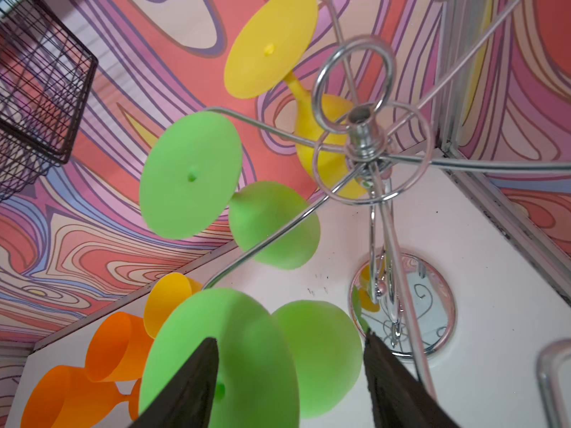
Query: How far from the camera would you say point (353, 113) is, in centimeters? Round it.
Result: About 11 cm from the camera.
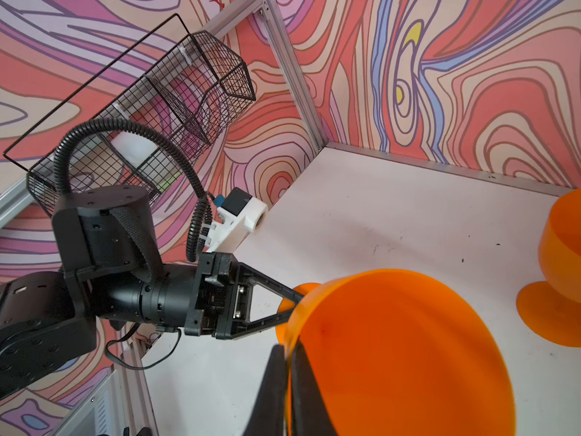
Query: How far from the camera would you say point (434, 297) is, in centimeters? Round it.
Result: About 11 cm from the camera.
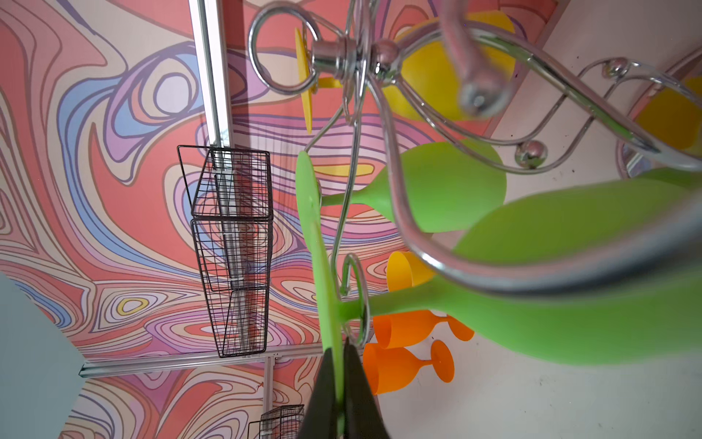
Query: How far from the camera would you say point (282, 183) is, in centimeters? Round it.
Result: About 49 cm from the camera.
